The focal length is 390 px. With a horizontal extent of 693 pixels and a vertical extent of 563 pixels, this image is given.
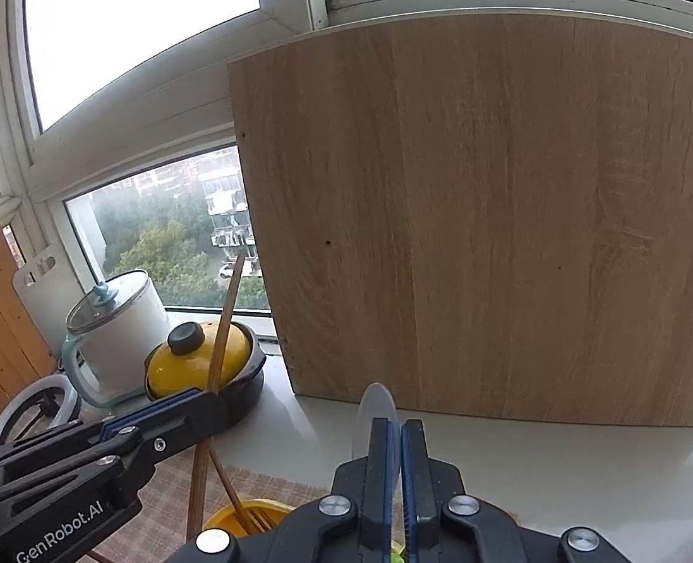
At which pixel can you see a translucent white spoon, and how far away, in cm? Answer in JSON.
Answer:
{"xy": [374, 405], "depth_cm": 13.6}

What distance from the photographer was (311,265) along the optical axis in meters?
0.410

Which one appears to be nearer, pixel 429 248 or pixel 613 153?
pixel 613 153

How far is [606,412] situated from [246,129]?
49.4 centimetres

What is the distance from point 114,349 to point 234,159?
13.10 inches

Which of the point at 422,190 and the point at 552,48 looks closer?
the point at 552,48

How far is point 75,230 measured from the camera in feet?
2.392

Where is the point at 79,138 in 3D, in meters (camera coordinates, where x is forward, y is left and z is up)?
(0.515, 0.457, 0.254)

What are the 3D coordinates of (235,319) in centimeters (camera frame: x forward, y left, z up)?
(65.2, 19.2, -6.2)

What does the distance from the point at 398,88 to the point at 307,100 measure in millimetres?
86

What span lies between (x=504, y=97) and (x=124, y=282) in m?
0.617

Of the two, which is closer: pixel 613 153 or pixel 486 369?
pixel 613 153

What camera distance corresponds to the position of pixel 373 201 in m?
0.356

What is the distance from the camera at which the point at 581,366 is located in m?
0.337

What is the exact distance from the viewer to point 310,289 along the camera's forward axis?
1.390 ft

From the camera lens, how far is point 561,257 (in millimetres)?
307

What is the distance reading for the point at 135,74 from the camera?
42.5 cm

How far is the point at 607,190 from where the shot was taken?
0.268 meters
